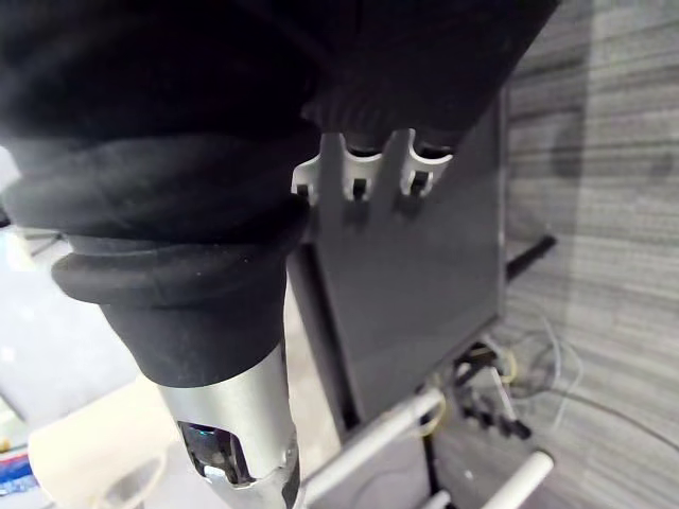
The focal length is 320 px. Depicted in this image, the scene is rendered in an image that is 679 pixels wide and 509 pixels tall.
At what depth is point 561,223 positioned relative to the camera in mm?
633

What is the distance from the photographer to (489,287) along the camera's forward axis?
59.2cm

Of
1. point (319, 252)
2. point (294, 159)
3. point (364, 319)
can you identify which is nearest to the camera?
point (294, 159)

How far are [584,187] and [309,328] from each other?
568mm

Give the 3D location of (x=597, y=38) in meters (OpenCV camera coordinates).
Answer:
(0.401, -0.341, 0.467)

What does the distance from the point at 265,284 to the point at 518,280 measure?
0.847m

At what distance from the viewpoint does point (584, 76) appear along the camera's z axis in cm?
50.1

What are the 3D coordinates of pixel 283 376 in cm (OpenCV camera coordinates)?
(-1.3, 3.1, 8.6)

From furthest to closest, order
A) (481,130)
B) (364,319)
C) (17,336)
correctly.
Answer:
(17,336), (481,130), (364,319)

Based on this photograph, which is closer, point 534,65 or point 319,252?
point 319,252

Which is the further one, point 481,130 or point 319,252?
point 481,130

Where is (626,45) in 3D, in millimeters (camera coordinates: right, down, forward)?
(426, -318, 444)

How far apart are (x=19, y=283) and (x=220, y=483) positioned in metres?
0.733

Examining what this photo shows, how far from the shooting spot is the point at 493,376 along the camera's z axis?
3.132ft

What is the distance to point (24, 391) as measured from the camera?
0.609m

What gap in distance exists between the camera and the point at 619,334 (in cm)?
64.2

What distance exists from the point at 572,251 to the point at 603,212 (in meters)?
0.101

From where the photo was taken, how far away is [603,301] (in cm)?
63.9

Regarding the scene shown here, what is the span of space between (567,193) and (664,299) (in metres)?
0.250

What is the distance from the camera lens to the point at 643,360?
0.626 m

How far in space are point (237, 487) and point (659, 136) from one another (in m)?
0.688

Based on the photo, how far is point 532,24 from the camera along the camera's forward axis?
0.061m

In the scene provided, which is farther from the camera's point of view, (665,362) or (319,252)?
(665,362)
